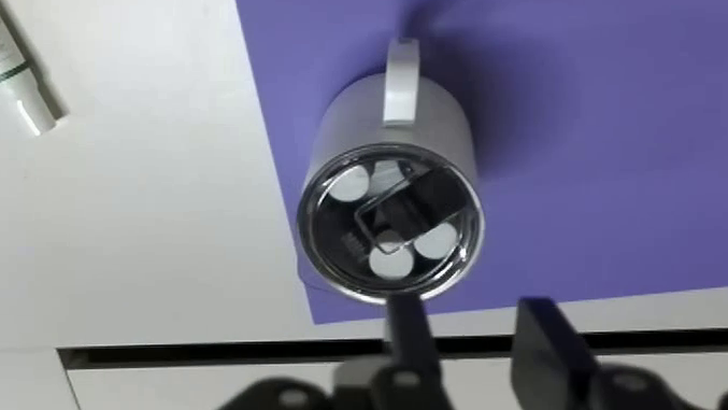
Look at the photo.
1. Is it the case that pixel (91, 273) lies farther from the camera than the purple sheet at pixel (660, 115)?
Yep
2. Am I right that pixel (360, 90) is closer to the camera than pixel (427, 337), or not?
Nope
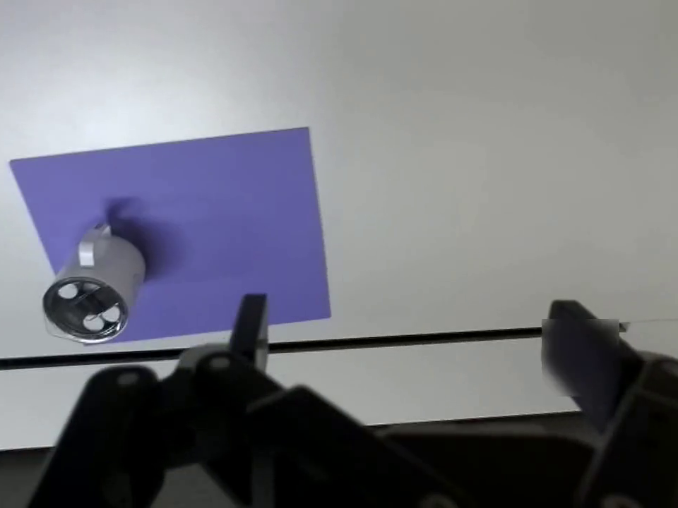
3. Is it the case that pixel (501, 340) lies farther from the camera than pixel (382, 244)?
Yep
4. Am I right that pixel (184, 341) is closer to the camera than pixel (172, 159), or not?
Nope
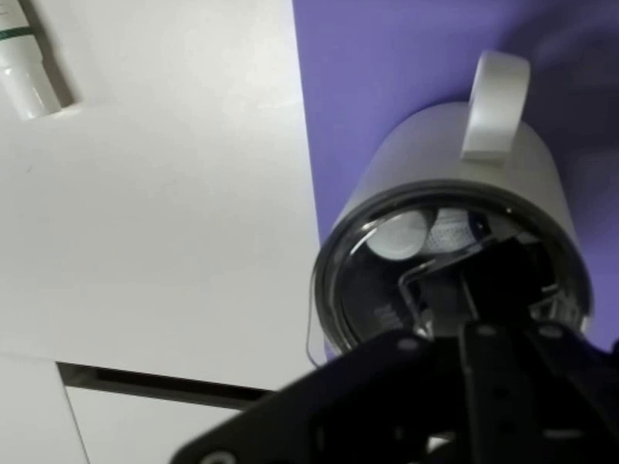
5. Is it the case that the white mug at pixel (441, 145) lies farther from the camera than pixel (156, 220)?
Nope
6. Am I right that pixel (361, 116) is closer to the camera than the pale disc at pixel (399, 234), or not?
Nope
